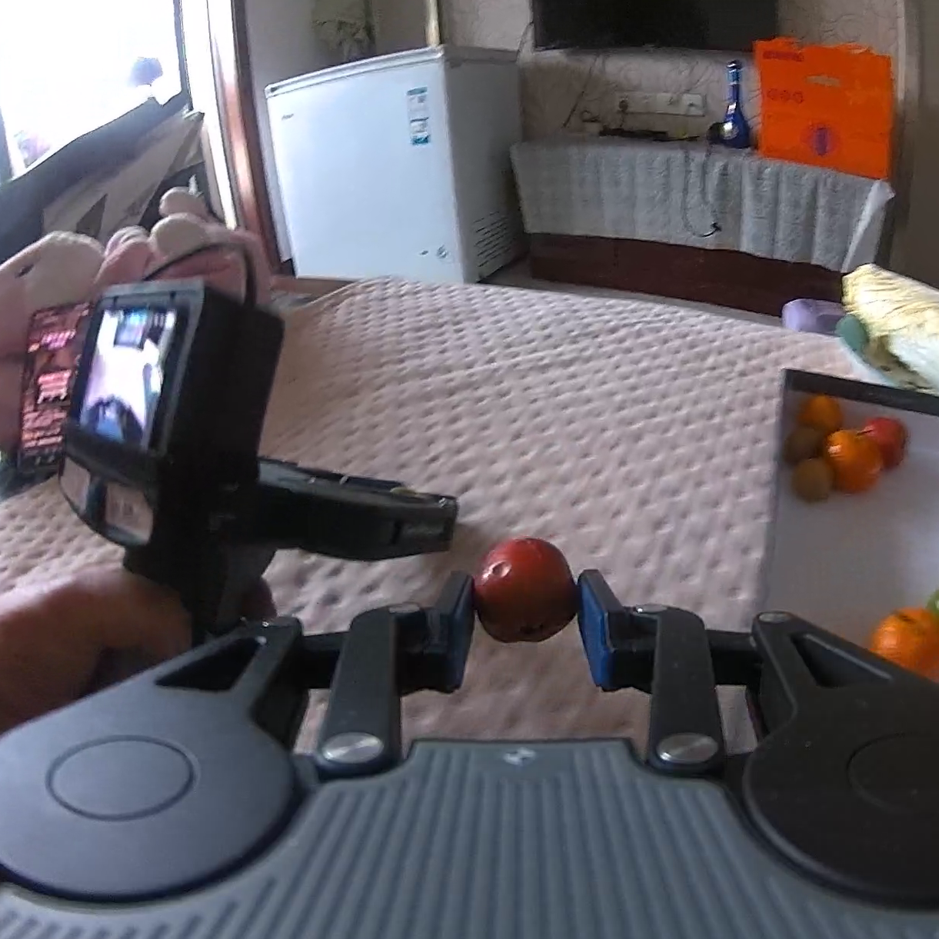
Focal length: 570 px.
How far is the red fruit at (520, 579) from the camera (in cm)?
14.8
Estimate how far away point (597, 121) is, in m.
1.981
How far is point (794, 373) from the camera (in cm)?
36.3
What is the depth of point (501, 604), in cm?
13.8
